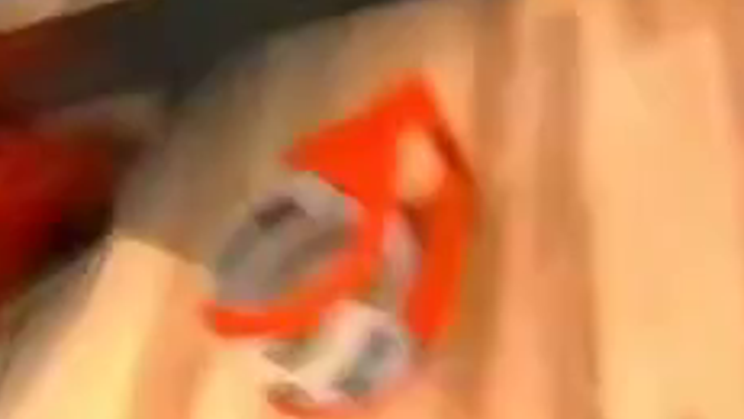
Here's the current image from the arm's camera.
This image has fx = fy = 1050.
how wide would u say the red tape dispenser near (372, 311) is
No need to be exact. Probably around 9 cm.
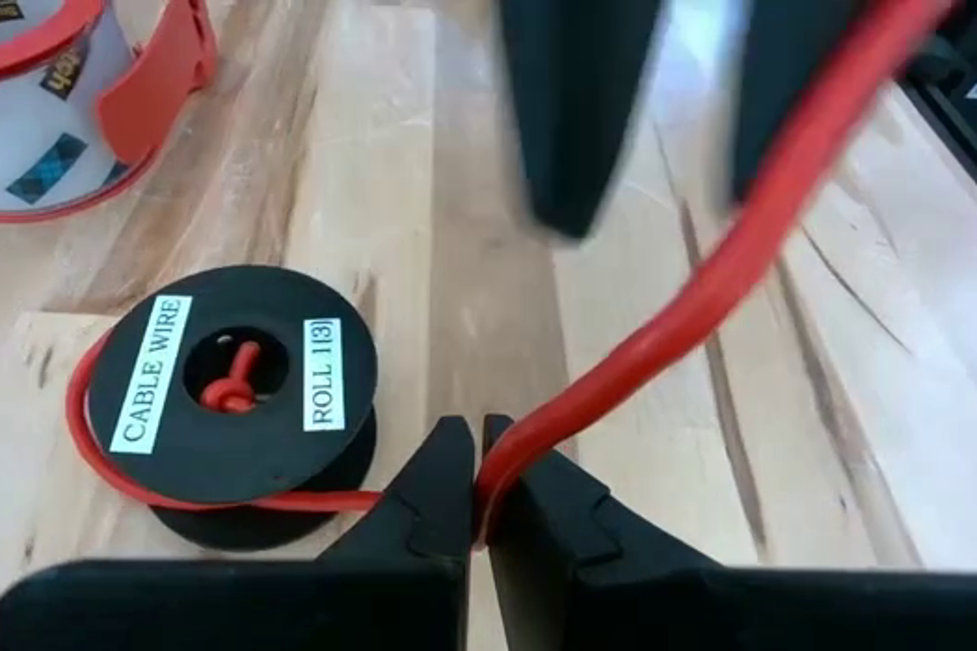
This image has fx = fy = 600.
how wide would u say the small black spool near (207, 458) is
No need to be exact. Probably around 7 cm.
